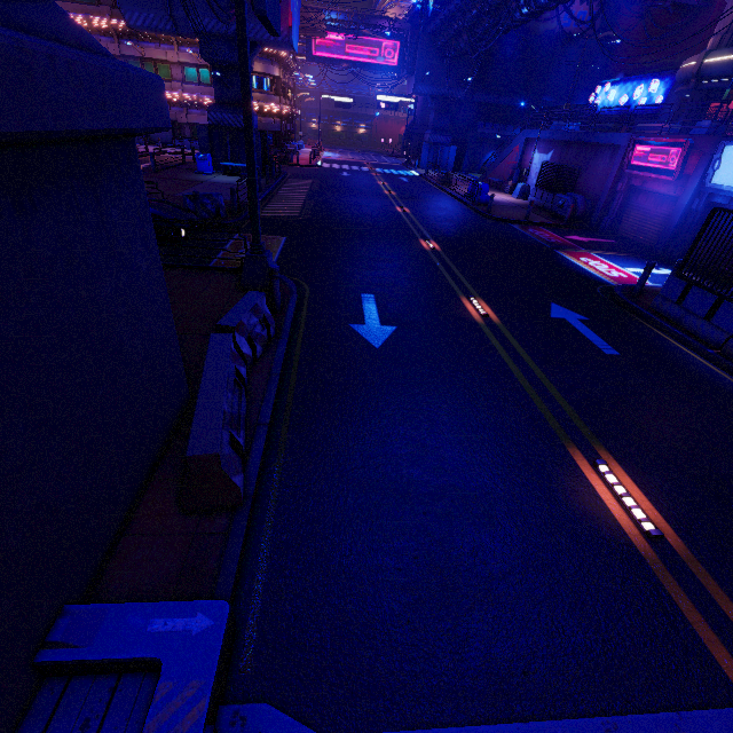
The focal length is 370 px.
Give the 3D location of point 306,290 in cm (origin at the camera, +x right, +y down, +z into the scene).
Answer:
(-164, -208, 1002)

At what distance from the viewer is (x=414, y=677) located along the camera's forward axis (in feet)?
10.3

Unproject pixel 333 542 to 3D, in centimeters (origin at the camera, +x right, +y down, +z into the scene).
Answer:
(-36, 196, 409)

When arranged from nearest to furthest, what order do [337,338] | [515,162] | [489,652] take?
[489,652], [337,338], [515,162]

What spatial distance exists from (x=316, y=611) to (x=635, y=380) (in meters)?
7.63

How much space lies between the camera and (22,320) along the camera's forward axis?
2.45m

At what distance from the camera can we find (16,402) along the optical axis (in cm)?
243

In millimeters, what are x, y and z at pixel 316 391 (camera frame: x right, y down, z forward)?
(-862, 426, 6344)

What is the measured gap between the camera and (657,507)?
492 cm

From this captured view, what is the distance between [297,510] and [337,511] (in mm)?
479

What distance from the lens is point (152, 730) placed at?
7.97 feet

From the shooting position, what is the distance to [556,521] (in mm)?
4590

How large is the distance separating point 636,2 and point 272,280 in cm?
4272

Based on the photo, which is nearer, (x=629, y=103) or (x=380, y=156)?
(x=629, y=103)

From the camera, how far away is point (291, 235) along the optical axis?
1455cm

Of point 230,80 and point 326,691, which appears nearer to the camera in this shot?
point 326,691

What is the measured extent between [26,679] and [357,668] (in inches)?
96.1

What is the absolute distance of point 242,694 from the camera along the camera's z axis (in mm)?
2949

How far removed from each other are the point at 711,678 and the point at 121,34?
50676 millimetres

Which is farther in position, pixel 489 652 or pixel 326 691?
pixel 489 652

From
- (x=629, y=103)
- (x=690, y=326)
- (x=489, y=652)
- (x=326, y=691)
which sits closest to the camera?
(x=326, y=691)

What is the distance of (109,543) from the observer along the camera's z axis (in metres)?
3.58

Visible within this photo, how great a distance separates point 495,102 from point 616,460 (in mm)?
50011
